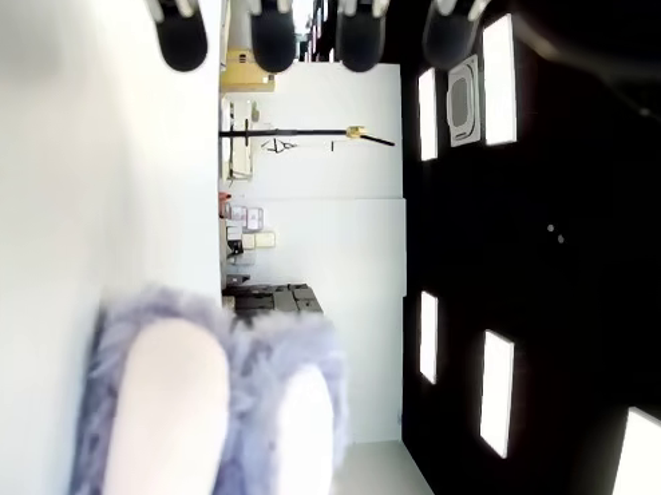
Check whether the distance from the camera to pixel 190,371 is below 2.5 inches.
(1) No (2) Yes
(1)
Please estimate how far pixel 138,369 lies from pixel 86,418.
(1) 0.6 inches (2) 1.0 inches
(1)
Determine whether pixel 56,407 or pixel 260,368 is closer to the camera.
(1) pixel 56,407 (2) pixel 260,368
(1)
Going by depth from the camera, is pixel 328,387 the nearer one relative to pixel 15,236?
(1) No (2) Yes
(1)
